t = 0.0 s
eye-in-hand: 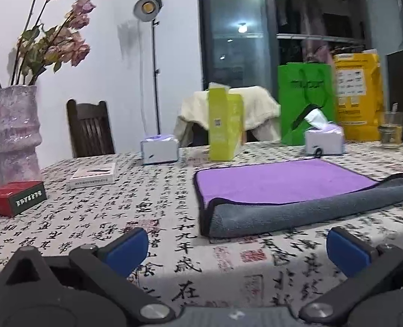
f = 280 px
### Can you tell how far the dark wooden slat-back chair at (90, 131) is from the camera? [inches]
48.2

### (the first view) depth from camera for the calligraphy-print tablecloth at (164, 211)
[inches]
15.2

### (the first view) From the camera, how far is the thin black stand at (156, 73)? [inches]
79.3

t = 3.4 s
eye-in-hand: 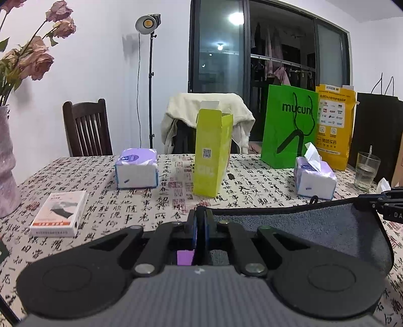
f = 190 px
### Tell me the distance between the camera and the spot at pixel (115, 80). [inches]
49.2

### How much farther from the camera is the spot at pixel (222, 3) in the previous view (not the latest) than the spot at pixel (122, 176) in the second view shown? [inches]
71.6

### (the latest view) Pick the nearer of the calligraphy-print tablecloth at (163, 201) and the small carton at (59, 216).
small carton

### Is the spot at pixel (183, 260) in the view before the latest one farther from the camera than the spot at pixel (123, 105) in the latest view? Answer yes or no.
No

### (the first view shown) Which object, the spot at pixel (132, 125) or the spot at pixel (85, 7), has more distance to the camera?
spot at pixel (132, 125)

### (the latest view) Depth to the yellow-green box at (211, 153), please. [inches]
14.5

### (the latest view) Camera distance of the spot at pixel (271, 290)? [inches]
1.8

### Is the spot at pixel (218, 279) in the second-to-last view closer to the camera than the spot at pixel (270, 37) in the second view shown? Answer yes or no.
Yes

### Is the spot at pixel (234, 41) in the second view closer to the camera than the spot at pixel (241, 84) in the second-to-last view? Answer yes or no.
Yes

